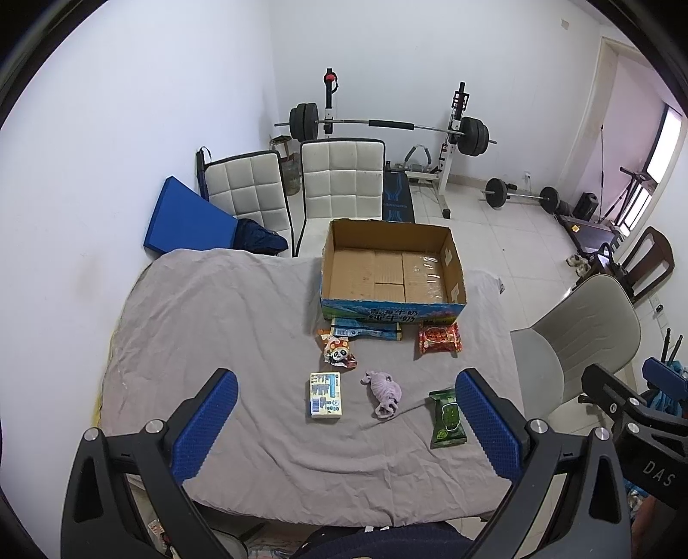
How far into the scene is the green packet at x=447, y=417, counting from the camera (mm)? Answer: Around 466 mm.
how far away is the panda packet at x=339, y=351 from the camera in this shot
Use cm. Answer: Around 56 cm.
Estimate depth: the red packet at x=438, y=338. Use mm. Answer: Around 584 mm.
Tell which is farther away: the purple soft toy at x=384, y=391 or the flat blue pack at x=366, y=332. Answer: The flat blue pack.
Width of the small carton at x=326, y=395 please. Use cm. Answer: Around 7 cm.
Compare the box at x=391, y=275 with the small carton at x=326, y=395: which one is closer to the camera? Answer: The small carton.
